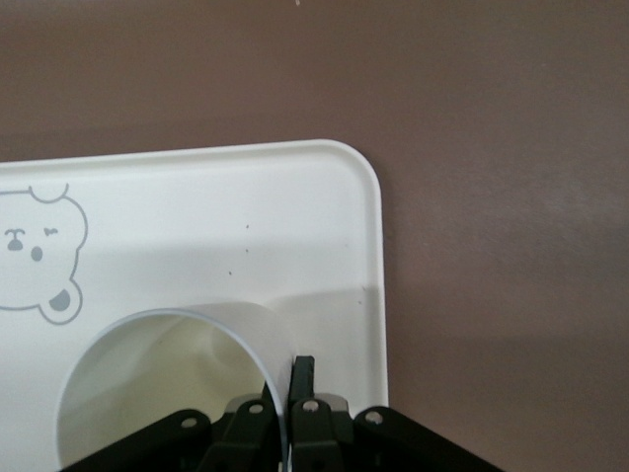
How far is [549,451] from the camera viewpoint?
206mm

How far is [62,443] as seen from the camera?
0.130m

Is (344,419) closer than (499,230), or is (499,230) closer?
(344,419)

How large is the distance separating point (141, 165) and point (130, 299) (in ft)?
0.275

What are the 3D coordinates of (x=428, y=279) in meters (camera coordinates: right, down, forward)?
(0.065, 0.025, 0.216)

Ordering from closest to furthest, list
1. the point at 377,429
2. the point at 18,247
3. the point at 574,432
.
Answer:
the point at 377,429, the point at 574,432, the point at 18,247

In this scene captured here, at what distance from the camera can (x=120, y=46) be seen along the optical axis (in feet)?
0.797

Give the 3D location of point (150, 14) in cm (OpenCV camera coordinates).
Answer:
(-10.4, -14.0, 24.1)

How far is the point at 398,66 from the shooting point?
0.220 m

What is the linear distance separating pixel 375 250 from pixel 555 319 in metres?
0.105

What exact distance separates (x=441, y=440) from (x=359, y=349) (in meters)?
0.120

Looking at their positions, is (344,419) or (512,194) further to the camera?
(512,194)

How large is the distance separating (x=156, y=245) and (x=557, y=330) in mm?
237

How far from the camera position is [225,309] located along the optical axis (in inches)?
7.50

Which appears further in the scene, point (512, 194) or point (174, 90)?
point (174, 90)

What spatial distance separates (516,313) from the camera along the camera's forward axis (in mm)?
210

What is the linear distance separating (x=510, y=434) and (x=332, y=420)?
15.3 cm

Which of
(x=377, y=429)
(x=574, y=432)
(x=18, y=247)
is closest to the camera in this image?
(x=377, y=429)

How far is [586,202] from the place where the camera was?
206 mm

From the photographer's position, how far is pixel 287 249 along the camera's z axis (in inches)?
8.85

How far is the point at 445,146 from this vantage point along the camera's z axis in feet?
0.710

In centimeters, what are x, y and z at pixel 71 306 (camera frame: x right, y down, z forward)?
(-15.6, 4.5, 24.4)

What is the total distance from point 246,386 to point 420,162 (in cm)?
16.0
